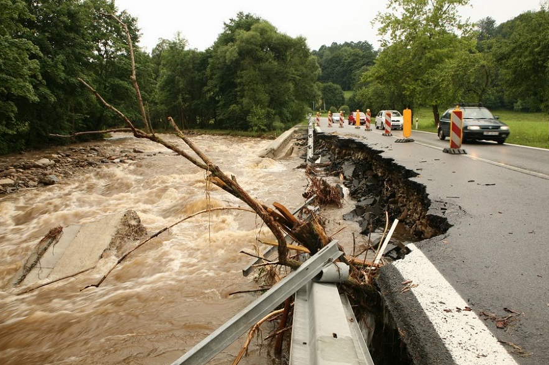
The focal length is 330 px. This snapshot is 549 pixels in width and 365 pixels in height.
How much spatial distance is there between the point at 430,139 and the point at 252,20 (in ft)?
114

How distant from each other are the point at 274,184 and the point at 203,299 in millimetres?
7008

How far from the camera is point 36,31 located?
1990cm

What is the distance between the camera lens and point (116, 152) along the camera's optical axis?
19.9m

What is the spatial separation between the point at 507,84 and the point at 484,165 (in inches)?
381

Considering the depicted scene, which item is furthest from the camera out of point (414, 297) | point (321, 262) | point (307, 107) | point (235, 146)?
point (307, 107)

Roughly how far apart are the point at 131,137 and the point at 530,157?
28145mm

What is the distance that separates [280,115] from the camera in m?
38.5

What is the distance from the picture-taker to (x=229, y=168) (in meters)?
14.7

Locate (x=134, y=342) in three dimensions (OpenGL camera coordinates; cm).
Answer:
(-135, -155, -332)

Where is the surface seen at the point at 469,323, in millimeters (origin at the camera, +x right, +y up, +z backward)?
(1175, -849, -1983)

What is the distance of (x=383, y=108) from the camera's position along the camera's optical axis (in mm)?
56748

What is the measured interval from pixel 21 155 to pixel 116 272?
16.5 meters

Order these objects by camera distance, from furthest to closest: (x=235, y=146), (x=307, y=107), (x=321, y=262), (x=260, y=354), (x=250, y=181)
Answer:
1. (x=307, y=107)
2. (x=235, y=146)
3. (x=250, y=181)
4. (x=260, y=354)
5. (x=321, y=262)

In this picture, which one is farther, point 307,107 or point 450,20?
point 307,107

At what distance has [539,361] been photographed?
1648 mm

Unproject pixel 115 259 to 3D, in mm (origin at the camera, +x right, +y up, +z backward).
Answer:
(-2586, -1262, -5571)

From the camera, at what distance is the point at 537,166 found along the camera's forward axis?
7.38 meters

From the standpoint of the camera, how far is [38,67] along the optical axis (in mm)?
14931

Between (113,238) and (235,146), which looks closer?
(113,238)

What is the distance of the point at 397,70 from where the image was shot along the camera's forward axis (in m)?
27.9

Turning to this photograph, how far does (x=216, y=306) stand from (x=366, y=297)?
1965mm

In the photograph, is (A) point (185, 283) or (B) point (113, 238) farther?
(B) point (113, 238)
